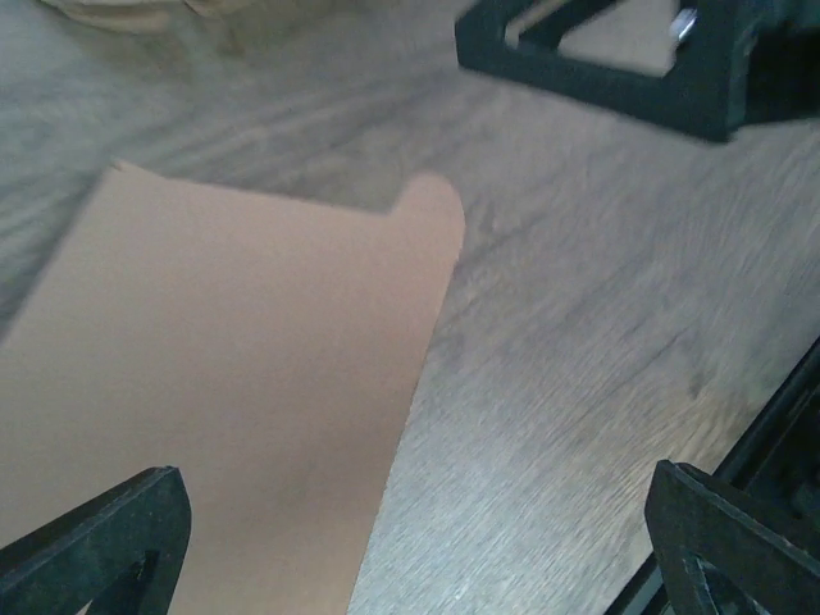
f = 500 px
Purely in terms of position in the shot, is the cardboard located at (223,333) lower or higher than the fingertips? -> higher
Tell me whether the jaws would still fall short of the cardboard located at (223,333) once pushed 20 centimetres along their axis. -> no
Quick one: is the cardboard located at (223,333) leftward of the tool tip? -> yes
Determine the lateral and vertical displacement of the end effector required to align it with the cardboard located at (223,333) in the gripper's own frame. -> left 9.5 centimetres, down 4.2 centimetres
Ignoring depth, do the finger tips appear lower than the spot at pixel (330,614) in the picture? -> no
